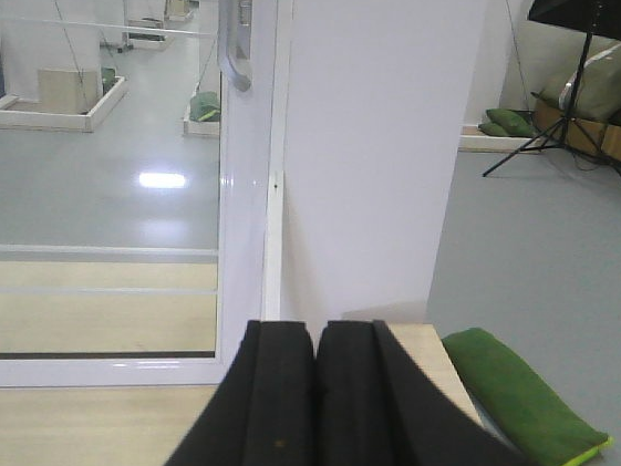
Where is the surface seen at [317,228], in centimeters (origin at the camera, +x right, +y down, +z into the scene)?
(1.5, -0.9, 121.4)

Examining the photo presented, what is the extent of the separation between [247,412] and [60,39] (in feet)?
3.594

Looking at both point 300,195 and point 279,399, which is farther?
point 300,195

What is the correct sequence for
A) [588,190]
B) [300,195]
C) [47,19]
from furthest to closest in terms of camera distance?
[588,190]
[300,195]
[47,19]

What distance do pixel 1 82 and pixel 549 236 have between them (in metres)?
2.133

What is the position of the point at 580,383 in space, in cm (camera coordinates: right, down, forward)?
(74.3, 41.4, 152.0)

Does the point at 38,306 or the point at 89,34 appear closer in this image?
the point at 89,34

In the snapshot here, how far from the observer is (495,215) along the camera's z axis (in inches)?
100.67

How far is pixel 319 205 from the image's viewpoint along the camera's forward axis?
46.95 inches

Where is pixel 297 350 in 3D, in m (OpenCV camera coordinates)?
(-0.002, 0.022, 0.101)

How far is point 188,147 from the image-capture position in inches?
44.22

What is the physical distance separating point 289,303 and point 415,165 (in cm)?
43.2

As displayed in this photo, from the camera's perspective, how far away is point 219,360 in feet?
4.378

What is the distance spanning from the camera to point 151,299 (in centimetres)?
126.4

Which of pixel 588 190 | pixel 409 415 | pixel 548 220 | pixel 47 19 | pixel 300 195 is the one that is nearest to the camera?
pixel 409 415

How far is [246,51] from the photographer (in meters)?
1.038

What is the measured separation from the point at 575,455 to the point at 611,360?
0.500m

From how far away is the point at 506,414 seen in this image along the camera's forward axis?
1347mm

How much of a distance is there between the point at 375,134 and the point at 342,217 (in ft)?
0.649

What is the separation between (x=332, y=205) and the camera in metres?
1.196

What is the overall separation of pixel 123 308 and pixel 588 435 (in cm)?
111.0

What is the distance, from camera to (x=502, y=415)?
135.2 cm

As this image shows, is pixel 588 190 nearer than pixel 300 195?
No
